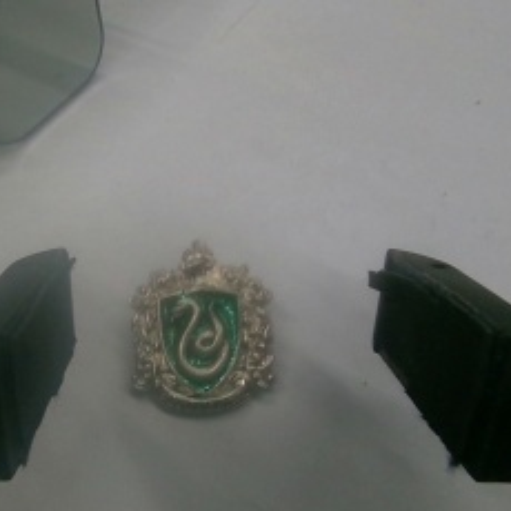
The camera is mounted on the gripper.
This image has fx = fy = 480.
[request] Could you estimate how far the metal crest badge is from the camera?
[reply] 11.8 cm
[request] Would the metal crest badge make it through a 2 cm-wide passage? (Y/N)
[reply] N
